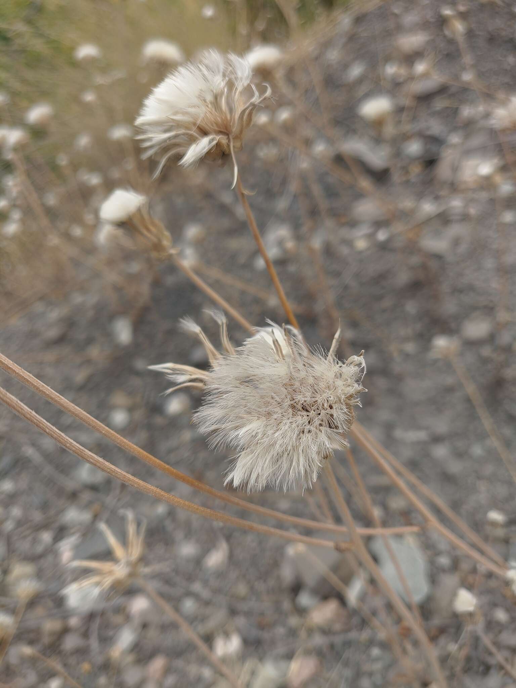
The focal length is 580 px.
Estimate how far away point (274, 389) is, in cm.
9.0
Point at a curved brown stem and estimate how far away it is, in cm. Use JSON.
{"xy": [265, 255], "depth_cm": 11.1}
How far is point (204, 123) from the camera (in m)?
0.10
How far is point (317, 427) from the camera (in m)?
0.09
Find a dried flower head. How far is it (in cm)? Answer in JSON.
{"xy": [273, 405], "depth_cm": 8.9}
